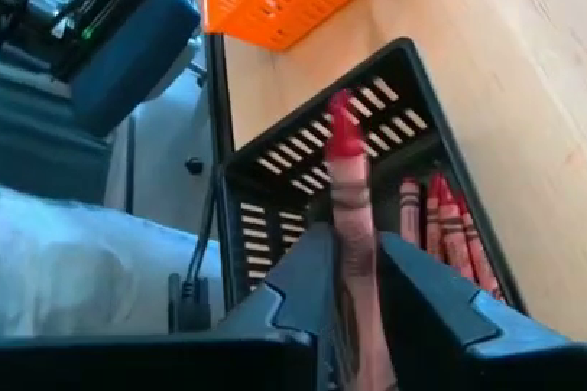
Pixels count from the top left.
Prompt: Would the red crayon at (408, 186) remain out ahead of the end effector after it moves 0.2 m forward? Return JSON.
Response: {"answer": false}

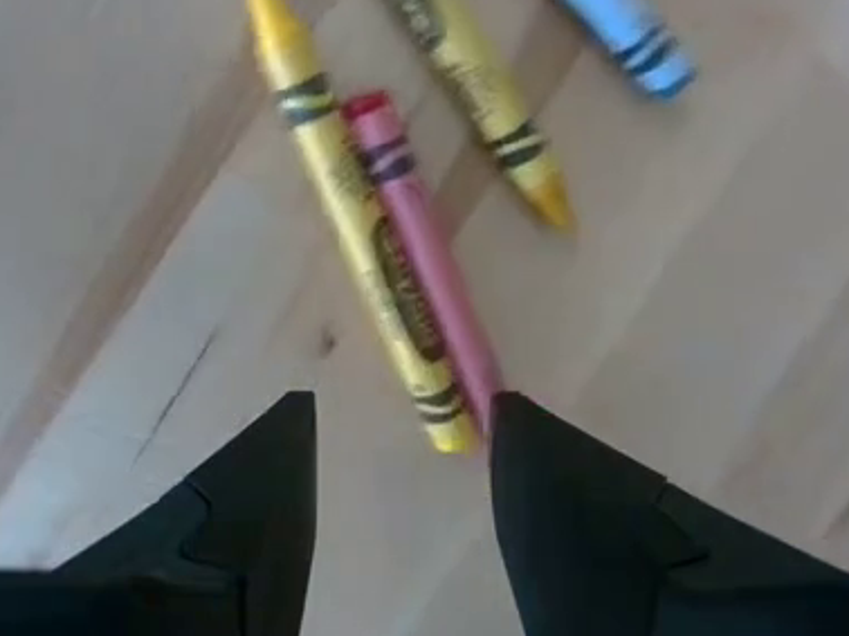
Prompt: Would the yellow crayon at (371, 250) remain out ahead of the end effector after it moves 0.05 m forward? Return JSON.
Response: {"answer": false}

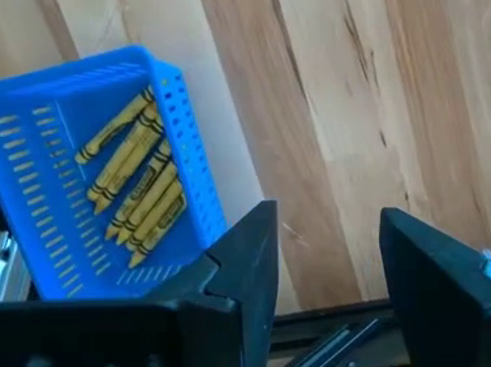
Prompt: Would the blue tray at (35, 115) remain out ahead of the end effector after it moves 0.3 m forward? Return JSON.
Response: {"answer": false}

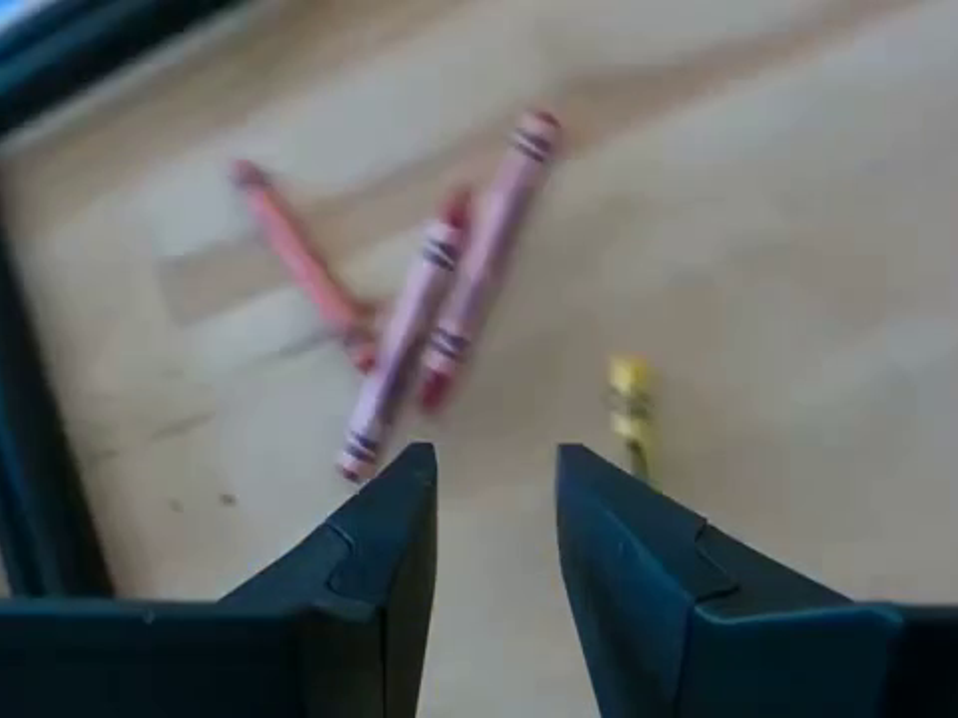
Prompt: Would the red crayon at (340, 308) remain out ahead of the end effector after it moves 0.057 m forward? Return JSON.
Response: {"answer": true}

